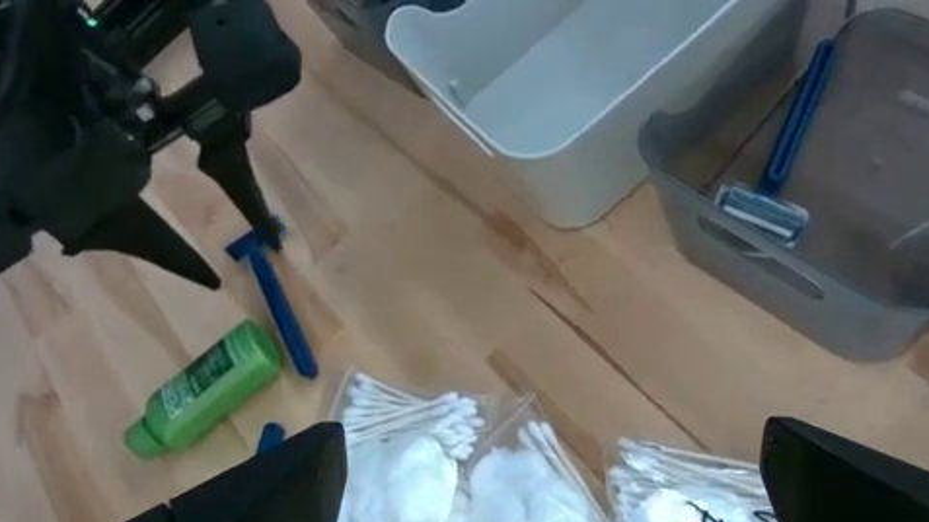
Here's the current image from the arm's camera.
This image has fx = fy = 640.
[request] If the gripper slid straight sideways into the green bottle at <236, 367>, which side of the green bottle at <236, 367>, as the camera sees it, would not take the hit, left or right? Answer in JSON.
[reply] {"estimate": "left"}
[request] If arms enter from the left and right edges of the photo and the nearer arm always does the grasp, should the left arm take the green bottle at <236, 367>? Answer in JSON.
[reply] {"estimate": "yes"}
